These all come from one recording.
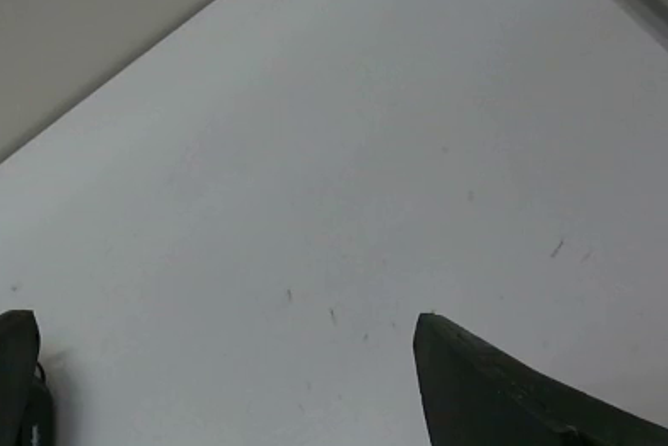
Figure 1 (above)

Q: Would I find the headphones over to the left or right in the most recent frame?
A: Left
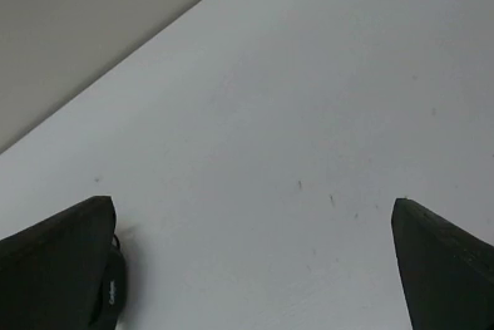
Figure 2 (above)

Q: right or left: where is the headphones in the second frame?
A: Left
